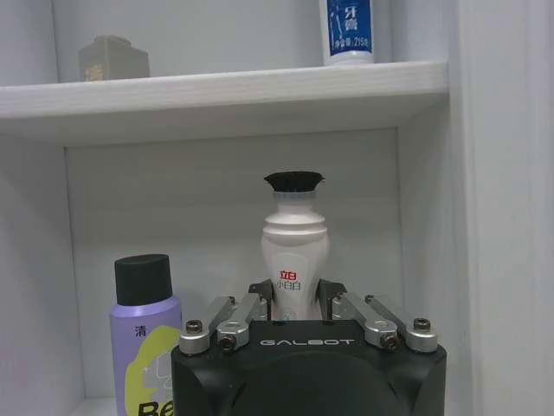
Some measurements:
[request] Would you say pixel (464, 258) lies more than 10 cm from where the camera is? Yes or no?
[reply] Yes
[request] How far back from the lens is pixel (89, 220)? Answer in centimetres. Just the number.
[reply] 27.3
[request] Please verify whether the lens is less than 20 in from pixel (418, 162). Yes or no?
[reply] Yes
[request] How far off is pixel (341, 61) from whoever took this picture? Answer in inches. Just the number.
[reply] 8.7
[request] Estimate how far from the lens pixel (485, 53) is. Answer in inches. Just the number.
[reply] 6.2
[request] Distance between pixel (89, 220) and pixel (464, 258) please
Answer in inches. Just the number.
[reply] 10.5
